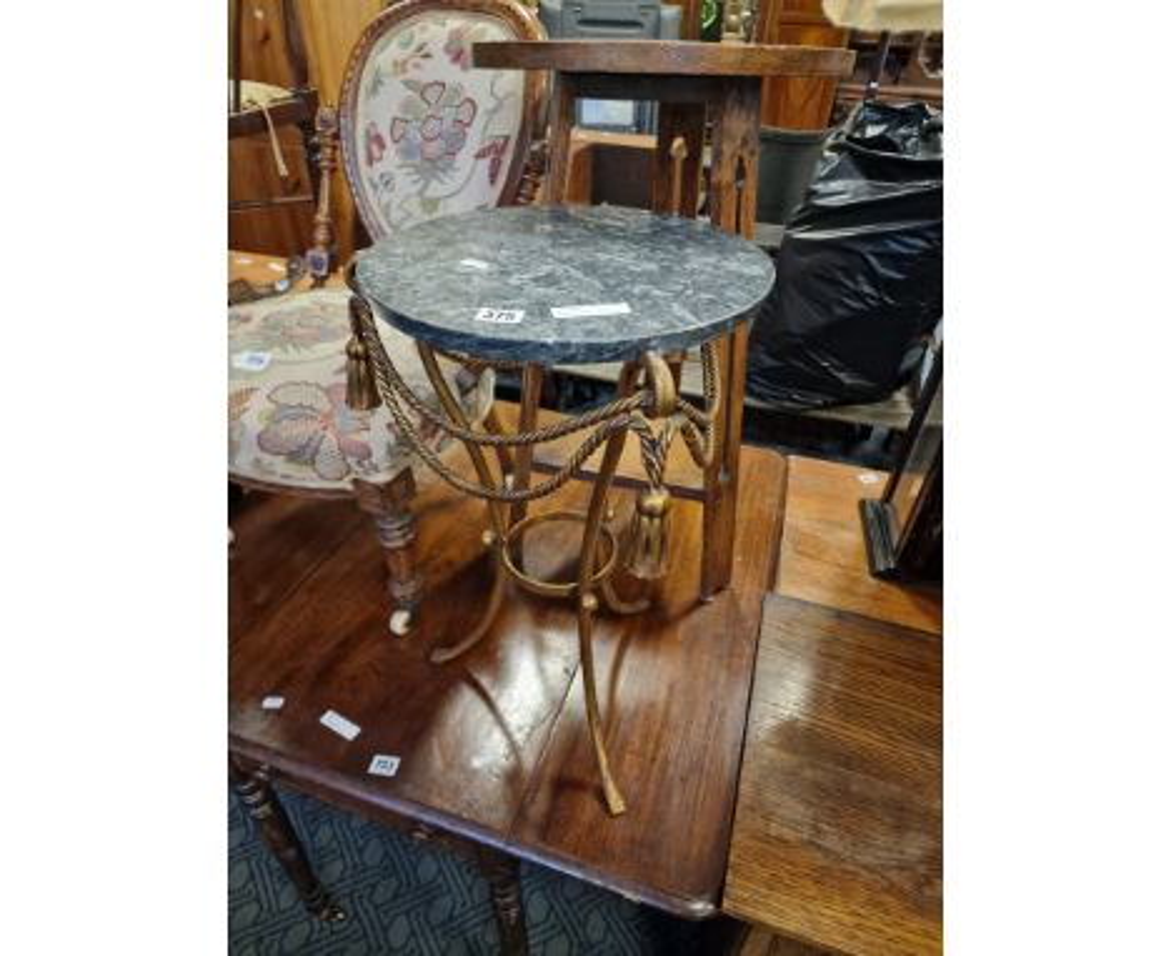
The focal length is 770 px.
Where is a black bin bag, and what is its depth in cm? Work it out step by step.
Pixel: (856, 266)
Edge pixels: (809, 406), (914, 103)
Size in pixels = sqrt((914 - 809)**2 + (406 - 103)**2) = 321 px
Actual size ~ 74.5 cm
Distance from the camera = focal length * actual size / size in pixels = 770 * 74.5 / 321 = 178.7 cm
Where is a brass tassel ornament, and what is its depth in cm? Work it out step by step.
Pixel: (359, 369)
Edge pixels: (351, 299), (364, 409)
Size in pixels = sqrt((364 - 351)**2 + (409 - 299)**2) = 111 px
Actual size ~ 12.6 cm
Distance from the camera = focal length * actual size / size in pixels = 770 * 12.6 / 111 = 87.4 cm
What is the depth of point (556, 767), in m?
1.012
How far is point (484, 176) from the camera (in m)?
1.239
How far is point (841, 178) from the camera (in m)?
1.746
